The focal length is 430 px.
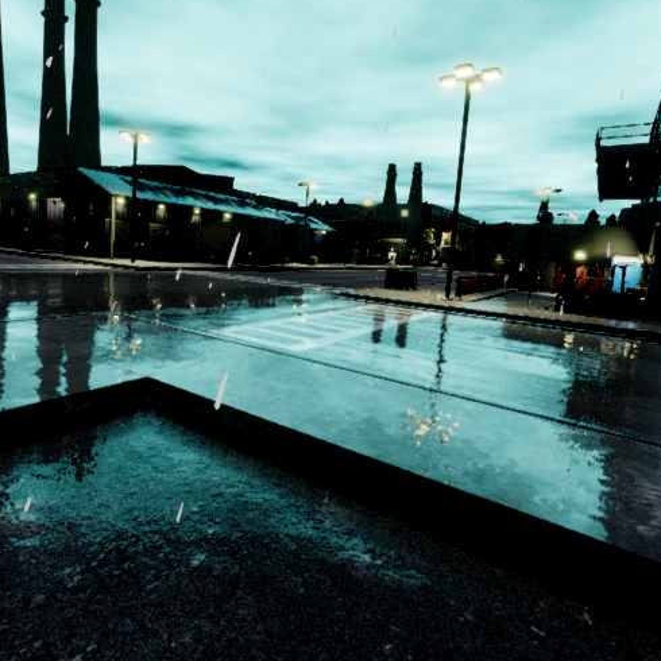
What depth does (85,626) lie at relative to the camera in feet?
8.86

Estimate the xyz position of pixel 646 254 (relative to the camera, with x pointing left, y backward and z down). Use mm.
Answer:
(-20782, -30352, -5226)

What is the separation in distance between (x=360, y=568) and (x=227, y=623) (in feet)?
3.58

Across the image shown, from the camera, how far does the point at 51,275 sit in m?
20.8

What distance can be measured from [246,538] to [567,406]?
5.73 metres

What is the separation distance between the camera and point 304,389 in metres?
6.08

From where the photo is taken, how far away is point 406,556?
3711 millimetres

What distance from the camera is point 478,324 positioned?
15512mm

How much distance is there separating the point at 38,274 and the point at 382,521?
23.5 m

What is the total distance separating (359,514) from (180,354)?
4.41m

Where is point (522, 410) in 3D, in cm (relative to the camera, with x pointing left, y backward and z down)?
(-247, -599, 101)

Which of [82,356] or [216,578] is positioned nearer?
[216,578]

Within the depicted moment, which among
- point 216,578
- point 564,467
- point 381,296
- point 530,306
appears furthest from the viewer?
point 530,306

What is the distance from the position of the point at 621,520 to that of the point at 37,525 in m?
4.66

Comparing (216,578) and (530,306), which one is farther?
(530,306)

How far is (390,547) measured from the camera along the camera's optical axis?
3799 millimetres

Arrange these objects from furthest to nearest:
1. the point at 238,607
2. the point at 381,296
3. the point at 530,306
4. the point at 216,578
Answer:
1. the point at 530,306
2. the point at 381,296
3. the point at 216,578
4. the point at 238,607

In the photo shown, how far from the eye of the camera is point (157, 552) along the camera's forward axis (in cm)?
338

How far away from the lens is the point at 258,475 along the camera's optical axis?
464 cm

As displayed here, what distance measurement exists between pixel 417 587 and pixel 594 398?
19.5 feet

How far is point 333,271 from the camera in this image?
151 feet

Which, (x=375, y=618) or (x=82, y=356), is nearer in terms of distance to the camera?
(x=375, y=618)

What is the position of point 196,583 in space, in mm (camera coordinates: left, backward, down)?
(965, -3145, 1775)
